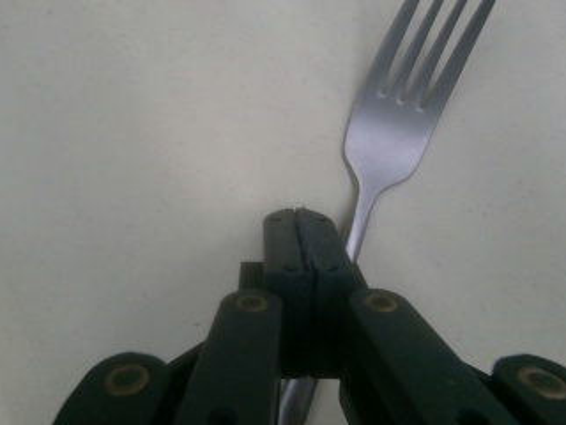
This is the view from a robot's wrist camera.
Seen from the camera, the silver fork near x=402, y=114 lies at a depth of 0.115 m.
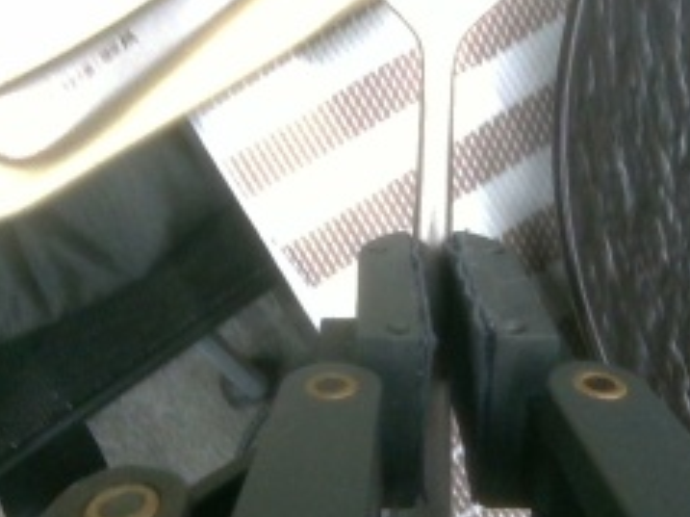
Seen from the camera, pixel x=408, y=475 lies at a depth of 0.077 m.
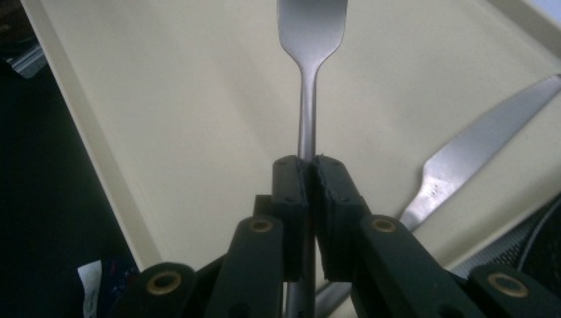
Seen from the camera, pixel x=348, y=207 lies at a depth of 0.074 m.
